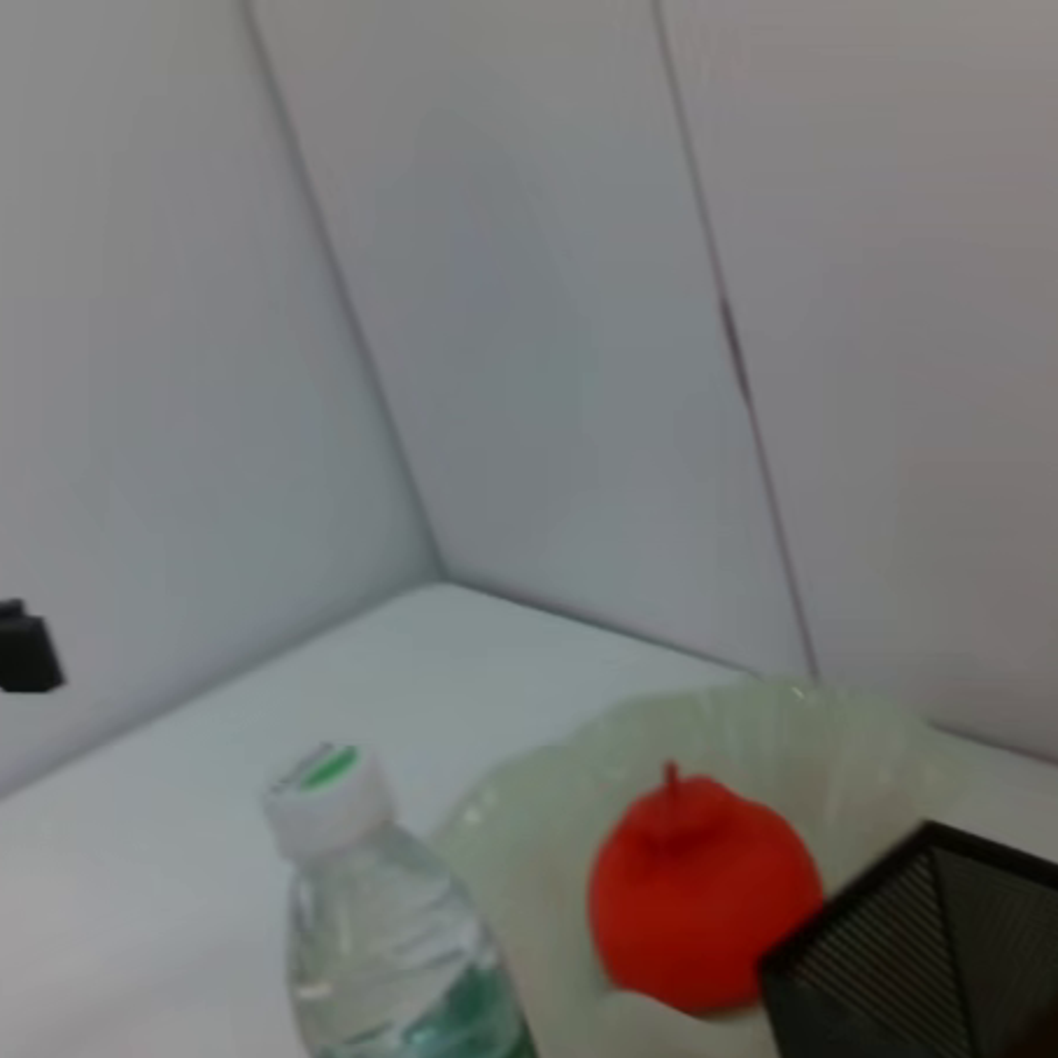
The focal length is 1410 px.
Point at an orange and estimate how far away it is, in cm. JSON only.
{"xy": [700, 891], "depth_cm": 49.9}
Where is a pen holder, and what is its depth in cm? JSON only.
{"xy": [972, 979], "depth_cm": 40.7}
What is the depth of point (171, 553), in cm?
90.9
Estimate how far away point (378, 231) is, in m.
0.860
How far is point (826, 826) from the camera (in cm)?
57.0
